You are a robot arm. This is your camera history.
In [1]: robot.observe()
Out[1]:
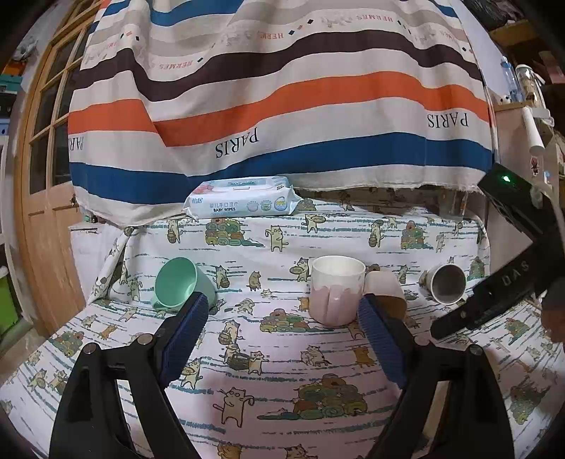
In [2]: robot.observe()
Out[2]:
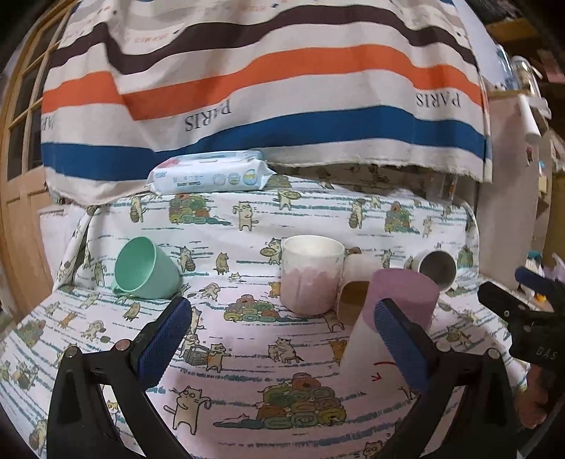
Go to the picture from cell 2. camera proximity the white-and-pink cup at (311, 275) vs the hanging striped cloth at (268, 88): the white-and-pink cup
